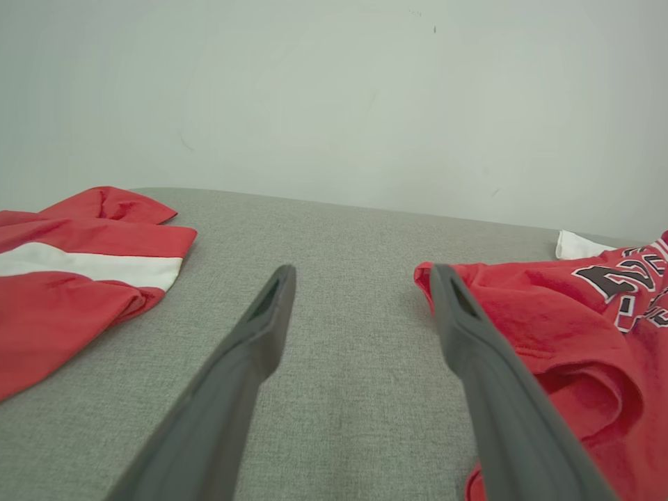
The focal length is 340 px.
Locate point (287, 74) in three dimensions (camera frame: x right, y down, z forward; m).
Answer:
(-0.072, -0.270, 0.515)

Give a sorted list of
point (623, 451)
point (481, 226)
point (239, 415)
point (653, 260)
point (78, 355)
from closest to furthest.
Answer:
point (239, 415), point (623, 451), point (78, 355), point (653, 260), point (481, 226)

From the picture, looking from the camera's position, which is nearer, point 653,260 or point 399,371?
point 399,371

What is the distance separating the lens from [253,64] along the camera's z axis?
510 mm

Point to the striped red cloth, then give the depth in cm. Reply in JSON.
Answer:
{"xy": [19, 292], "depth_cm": 20.4}

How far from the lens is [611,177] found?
0.575m

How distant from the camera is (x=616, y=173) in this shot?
572 millimetres

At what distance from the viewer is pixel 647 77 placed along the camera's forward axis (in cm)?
49.8

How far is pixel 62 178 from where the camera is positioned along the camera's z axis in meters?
0.598

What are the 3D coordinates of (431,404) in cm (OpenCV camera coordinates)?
(5.5, 8.8, 19.4)

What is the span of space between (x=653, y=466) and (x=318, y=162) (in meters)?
0.528

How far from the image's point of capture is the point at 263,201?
16.41 inches

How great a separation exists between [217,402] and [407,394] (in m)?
0.155

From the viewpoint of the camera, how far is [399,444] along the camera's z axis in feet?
0.574

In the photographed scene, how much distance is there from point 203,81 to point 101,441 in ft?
1.663

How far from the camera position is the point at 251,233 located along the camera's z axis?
0.336 metres

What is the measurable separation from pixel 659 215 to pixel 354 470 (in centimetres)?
78.6
